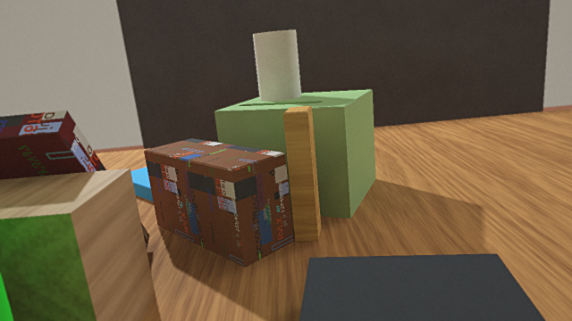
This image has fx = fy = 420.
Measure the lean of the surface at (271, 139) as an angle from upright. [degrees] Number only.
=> 0
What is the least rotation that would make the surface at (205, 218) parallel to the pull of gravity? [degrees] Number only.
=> 0
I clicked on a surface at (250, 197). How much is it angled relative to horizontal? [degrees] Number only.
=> 90
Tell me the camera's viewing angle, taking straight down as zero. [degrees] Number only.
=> 75
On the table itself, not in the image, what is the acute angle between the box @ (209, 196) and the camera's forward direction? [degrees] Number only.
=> 43
